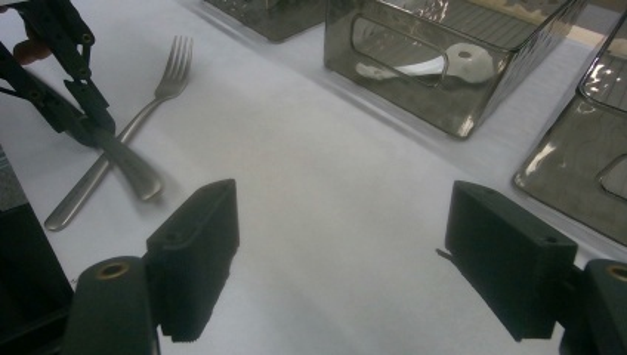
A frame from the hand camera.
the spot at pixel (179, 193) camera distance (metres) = 0.211
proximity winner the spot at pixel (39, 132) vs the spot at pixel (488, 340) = spot at pixel (488, 340)
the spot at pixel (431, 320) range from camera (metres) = 0.165
